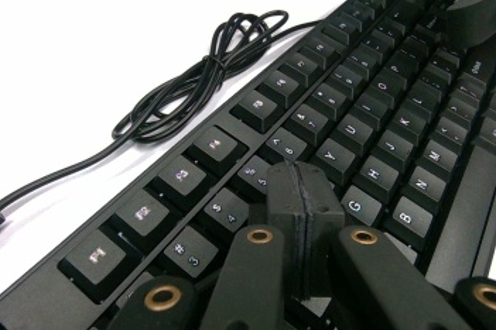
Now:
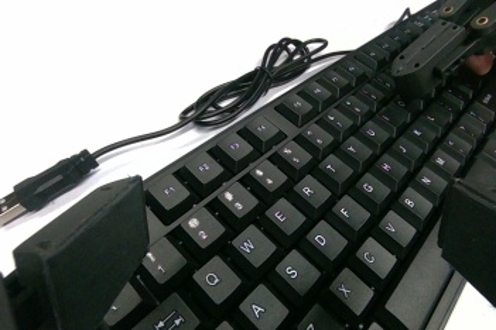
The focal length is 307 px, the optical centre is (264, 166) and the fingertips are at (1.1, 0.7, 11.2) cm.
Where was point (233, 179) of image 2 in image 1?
[183, 223]
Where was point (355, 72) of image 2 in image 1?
[324, 51]
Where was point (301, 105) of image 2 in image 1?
[263, 104]
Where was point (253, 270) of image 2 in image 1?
out of view
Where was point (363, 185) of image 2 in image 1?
[349, 203]
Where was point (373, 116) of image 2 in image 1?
[352, 107]
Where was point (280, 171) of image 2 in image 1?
[243, 200]
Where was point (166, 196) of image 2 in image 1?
[92, 265]
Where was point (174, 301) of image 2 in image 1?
out of view
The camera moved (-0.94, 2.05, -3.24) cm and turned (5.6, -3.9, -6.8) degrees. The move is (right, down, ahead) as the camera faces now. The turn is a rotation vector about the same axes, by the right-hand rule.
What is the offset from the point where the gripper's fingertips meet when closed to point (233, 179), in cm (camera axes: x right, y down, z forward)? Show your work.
Match in image 1: (183, 223)
Lens distortion: small
With the camera's turn undone = (183, 223) rotated by (-5.6, 3.9, 6.8) degrees = (196, 245)
Shift in y = 245 - 179 = 66 px
Pixels from centre = 245 - 166 = 79 px
Depth = (focal length · move down - pixels from centre · move ahead) / shift = (307 · 2.05 - 79 · (-3.24)) / 66 = (629.35 - (-255.96)) / 66 = 885.31 / 66 = 13.4 cm
Right of the camera = (x - centre x) · depth / focal length = (233 - 264) · 13.4 / 307 = -1.4 cm
Down from the camera = (y - centre y) · depth / focal length = (179 - 166) · 13.4 / 307 = 0.6 cm
From the fingertips = (right, down, depth) - fingertips = (-1.4, 0.6, 13.4) - (1.1, 0.7, 11.2) = (-2.5, -0.1, 2.2) cm
Between the fingers? no
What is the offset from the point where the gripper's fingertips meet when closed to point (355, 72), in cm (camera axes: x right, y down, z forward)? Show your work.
Match in image 1: (324, 51)
Lens distortion: small
With the camera's turn undone = (324, 51) rotated by (-5.6, 3.9, 6.8) degrees = (355, 91)
Shift in y = 91 - 72 = 19 px
Pixels from centre = 91 - 166 = -75 px
Depth = (focal length · move down - pixels from centre · move ahead) / shift = (307 · 2.05 - (-75) · (-3.24)) / 19 = (629.35 - 243) / 19 = 386.35 / 19 = 20.3 cm
Right of the camera = (x - centre x) · depth / focal length = (355 - 264) · 20.3 / 307 = 6.0 cm
Down from the camera = (y - centre y) · depth / focal length = (72 - 166) · 20.3 / 307 = -6.2 cm
From the fingertips = (right, down, depth) - fingertips = (6.0, -6.2, 20.3) - (1.1, 0.7, 11.2) = (4.9, -6.9, 9.1) cm
Between the fingers? no
